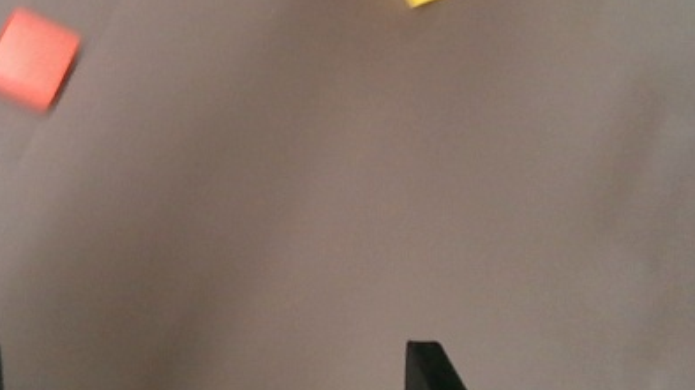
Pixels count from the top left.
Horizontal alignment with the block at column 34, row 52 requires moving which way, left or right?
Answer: left
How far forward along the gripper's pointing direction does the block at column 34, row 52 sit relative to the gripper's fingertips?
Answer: 31.9 centimeters
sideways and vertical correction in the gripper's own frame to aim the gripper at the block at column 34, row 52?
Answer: left by 14.0 centimeters / up by 6.8 centimeters
